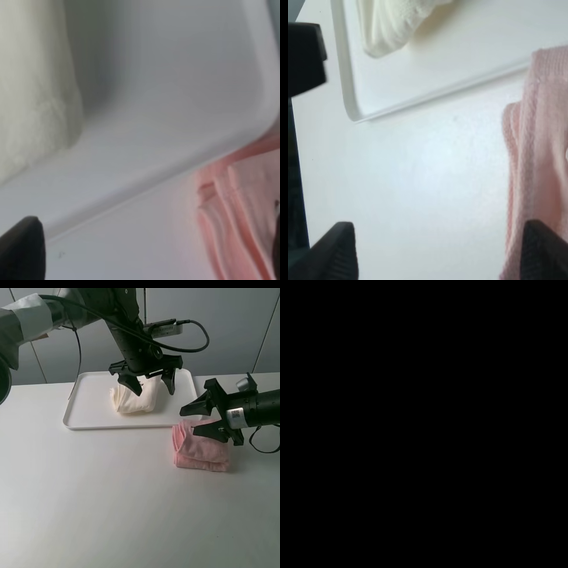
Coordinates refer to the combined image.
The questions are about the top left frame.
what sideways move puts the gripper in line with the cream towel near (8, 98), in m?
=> Best guess: 0.068 meters left.
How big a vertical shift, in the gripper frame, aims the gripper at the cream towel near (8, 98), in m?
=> A correction of 0.042 meters up.
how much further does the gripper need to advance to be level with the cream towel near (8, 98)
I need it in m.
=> That'd be 0.038 meters.
